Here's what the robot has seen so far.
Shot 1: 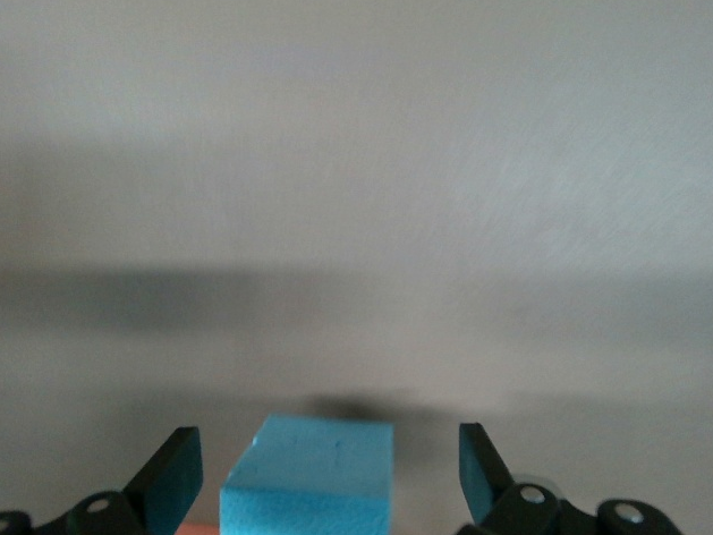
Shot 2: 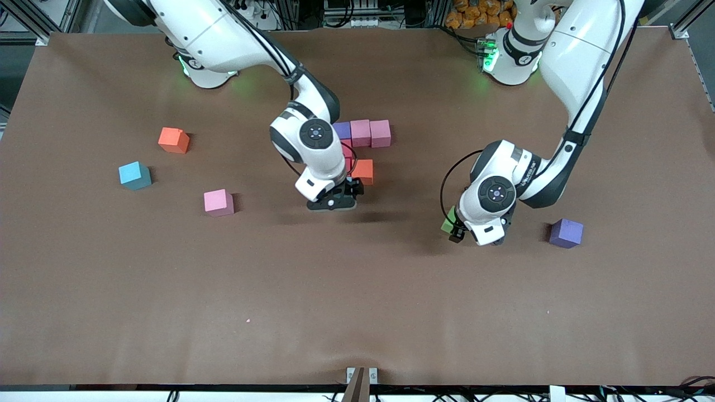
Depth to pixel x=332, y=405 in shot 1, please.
Roughly 0.209 metres.
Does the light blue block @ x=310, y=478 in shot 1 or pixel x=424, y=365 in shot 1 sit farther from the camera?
Pixel x=424, y=365 in shot 1.
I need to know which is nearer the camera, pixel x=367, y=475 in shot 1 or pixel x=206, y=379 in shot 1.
Pixel x=367, y=475 in shot 1.
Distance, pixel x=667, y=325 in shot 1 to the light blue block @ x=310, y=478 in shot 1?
Roughly 0.171 metres.
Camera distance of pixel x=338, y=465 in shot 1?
Roughly 0.161 metres.
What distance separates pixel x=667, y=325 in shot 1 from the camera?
Roughly 0.196 metres.
